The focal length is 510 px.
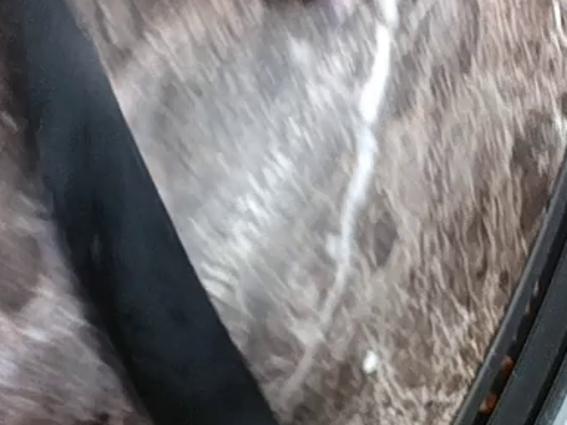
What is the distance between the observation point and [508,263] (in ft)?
0.48

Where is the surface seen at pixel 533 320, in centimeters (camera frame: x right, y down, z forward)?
(8.4, 3.7, 15.3)

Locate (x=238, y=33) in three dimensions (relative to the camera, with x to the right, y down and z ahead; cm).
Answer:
(-1.0, -3.8, 10.4)

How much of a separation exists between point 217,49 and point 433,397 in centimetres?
11.1

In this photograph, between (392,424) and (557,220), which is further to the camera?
(557,220)

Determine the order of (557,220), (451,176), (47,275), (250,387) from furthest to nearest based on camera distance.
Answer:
(557,220) > (451,176) > (250,387) > (47,275)

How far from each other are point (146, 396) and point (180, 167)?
1.93 inches

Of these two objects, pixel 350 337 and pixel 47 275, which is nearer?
pixel 47 275

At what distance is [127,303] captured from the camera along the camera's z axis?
0.10 metres

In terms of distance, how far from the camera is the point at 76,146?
3.62 inches

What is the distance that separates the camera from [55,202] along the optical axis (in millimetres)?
91

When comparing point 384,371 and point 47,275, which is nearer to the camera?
point 47,275

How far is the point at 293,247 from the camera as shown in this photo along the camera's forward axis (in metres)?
0.11

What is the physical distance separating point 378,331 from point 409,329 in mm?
10

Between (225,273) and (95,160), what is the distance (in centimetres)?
3.6

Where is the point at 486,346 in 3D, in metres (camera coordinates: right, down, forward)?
(0.062, 0.042, 0.144)

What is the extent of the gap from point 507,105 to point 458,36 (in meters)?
0.03

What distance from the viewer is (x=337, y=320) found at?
12.0 centimetres

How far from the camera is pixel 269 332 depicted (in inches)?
4.44

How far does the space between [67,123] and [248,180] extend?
0.04m

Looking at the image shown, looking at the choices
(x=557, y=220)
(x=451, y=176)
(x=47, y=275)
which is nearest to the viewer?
(x=47, y=275)

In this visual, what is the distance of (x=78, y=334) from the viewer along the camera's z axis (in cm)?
9.5

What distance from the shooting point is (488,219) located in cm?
14.0
